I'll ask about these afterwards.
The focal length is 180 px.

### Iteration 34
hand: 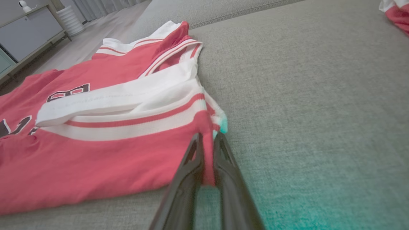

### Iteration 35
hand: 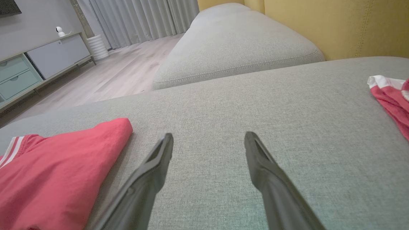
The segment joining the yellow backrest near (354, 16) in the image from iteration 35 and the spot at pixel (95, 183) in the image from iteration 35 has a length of 24.1 inches.
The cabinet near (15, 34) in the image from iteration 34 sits 69.9 inches from the camera.

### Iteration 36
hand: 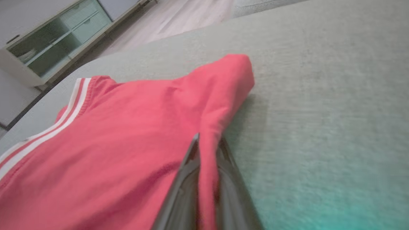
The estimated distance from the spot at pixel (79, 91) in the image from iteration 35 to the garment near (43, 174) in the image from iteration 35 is 79.7 inches.

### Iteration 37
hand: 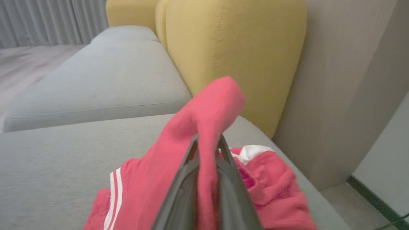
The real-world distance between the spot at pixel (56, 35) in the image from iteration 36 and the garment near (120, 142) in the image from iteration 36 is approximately 85.5 inches.
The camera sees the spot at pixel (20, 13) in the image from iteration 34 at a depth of 83.2 inches.
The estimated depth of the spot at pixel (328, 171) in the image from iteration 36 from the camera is 3.2 inches.
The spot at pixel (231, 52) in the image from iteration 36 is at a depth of 7.3 inches.
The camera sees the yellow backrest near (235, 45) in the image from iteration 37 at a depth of 18.6 inches.
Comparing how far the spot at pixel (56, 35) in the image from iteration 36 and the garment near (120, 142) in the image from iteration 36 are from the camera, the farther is the spot at pixel (56, 35) in the image from iteration 36.
